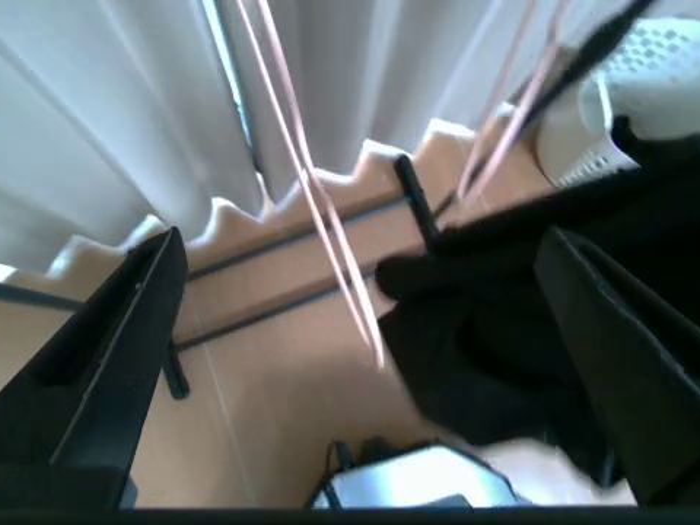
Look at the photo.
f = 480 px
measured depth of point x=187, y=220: 110.6 centimeters
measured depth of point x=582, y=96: 110.5 centimeters
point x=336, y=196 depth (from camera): 127.3 centimeters
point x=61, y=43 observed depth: 49.6 centimeters
